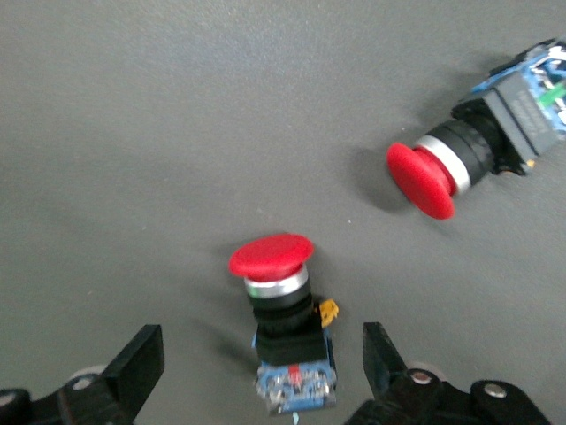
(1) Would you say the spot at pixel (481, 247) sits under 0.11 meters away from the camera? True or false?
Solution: False
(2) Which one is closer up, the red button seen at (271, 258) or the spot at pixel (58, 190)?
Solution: The red button seen at (271, 258)
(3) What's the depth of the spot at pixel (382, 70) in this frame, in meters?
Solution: 0.156 meters
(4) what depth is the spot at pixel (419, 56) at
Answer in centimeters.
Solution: 15.4 centimeters
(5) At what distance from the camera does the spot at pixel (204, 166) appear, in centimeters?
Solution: 16.8 centimeters
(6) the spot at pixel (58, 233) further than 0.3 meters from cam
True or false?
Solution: False
